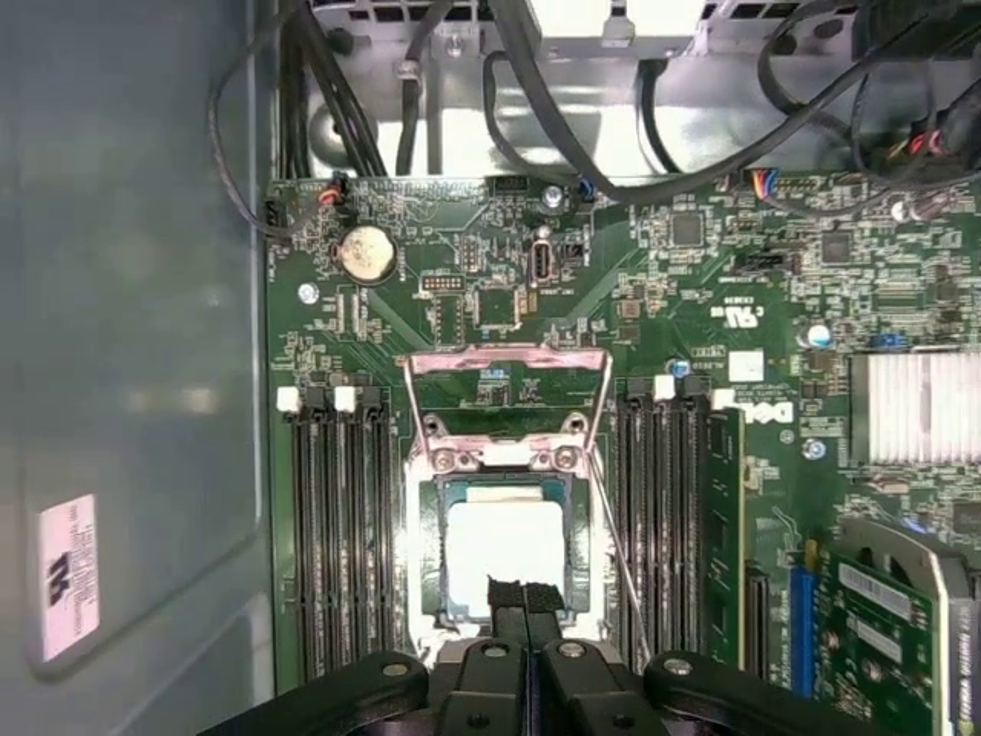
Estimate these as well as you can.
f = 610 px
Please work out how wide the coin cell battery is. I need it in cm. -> about 2.3 cm
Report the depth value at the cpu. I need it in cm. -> about 22.9 cm
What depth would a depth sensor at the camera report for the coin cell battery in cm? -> about 22.9 cm
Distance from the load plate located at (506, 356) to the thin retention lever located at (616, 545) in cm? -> about 8.5 cm
